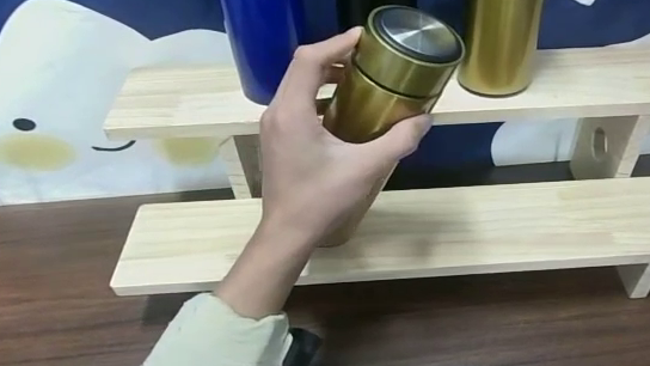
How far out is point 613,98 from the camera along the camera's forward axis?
45.9cm

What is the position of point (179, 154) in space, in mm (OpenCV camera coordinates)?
(-158, -36, 656)

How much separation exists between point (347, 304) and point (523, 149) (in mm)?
293

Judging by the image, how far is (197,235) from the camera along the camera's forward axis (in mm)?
543

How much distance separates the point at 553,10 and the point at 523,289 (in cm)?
28.8

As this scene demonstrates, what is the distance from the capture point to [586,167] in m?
0.599

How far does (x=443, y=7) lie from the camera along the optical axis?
477mm

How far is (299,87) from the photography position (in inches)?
12.89

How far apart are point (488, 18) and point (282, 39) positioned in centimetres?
16.6

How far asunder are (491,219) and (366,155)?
8.02 inches

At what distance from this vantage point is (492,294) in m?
0.524

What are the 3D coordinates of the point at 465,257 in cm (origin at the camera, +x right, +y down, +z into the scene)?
(11.9, 7.1, 47.3)

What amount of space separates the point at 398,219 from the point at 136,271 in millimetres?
227

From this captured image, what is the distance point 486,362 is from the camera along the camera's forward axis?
478mm

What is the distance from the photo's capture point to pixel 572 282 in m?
0.523

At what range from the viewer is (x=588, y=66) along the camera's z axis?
0.497 metres

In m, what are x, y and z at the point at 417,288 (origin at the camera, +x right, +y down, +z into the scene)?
(0.087, 0.110, 0.535)
